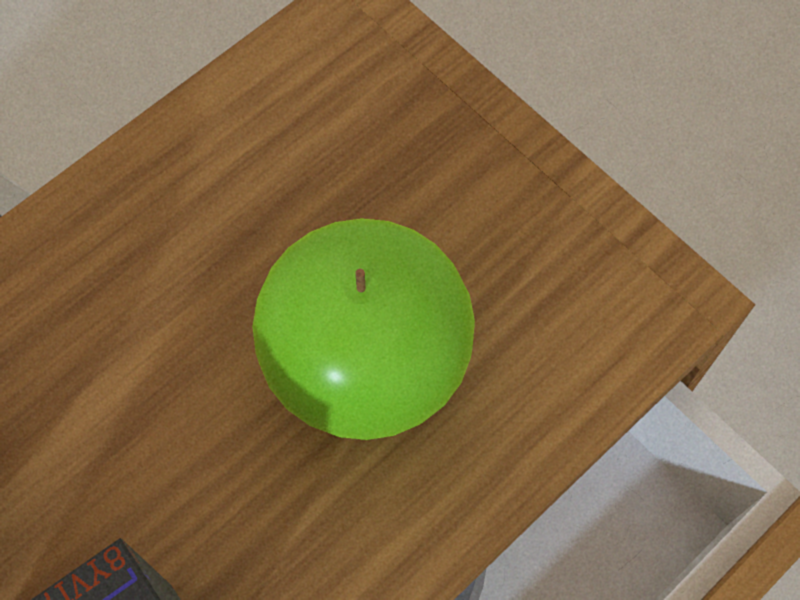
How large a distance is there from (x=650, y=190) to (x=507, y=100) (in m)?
1.34

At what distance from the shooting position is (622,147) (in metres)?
1.74

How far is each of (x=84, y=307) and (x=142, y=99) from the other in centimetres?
144.8

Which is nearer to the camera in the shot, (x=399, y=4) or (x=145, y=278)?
(x=145, y=278)

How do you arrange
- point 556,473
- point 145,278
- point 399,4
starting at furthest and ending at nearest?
point 399,4, point 145,278, point 556,473

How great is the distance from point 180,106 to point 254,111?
2.6 cm

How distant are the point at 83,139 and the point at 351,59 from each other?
140.5cm

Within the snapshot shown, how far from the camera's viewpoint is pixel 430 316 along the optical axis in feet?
1.05

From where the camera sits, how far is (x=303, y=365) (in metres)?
0.32

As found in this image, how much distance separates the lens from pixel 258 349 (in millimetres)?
334

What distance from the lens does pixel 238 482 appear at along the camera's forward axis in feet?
1.17

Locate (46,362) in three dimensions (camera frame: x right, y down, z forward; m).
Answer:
(-0.113, 0.020, 0.373)

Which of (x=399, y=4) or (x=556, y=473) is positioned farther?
(x=399, y=4)

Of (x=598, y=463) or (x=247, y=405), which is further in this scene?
(x=598, y=463)

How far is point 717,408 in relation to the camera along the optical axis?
1.58m

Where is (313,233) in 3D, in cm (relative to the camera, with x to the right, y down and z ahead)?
(-2.5, -1.9, 33.7)

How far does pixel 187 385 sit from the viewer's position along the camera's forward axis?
1.214 feet

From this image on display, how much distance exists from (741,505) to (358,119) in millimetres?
191

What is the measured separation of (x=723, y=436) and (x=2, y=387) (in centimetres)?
23.6

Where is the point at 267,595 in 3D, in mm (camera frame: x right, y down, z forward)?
(-39, 87, 345)

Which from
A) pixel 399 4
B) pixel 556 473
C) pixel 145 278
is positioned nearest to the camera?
pixel 556 473

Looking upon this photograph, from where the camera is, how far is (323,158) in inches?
15.84

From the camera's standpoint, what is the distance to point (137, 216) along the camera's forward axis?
0.39 meters
